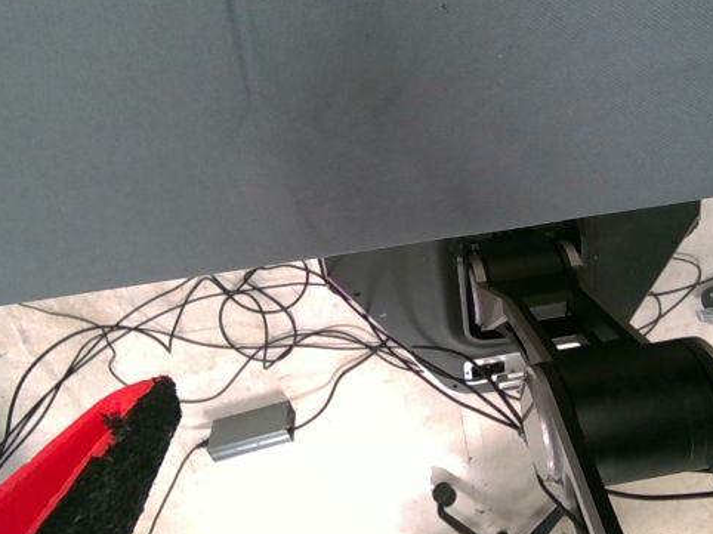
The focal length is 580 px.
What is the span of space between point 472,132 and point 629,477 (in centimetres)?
42.3

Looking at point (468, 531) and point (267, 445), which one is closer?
point (267, 445)

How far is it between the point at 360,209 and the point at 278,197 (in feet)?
0.10

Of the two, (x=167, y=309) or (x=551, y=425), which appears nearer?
(x=551, y=425)

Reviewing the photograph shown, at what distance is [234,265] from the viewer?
9.46 inches

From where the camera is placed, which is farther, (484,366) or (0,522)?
(484,366)

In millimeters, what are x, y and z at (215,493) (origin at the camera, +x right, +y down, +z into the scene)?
(-404, 652, 1686)

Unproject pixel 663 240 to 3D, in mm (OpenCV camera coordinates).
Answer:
(503, -44, 900)

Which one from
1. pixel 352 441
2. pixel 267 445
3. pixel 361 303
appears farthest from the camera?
pixel 352 441

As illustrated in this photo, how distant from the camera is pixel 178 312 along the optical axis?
1355mm

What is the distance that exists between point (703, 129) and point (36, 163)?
0.25 meters

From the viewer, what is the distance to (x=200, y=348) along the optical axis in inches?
55.45

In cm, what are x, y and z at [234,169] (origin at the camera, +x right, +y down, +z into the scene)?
(-4.5, -3.6, 21.9)

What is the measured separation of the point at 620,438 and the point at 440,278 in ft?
1.56

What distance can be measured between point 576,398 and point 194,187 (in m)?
0.40

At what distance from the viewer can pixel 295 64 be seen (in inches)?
7.89

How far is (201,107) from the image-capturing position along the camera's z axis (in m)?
0.21

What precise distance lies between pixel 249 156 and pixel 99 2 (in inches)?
2.60

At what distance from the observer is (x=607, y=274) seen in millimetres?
921

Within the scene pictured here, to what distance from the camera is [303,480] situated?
65.33 inches

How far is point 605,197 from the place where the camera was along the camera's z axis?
22.8cm

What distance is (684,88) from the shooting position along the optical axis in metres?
0.21

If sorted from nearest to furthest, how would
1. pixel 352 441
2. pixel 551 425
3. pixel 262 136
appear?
pixel 262 136, pixel 551 425, pixel 352 441
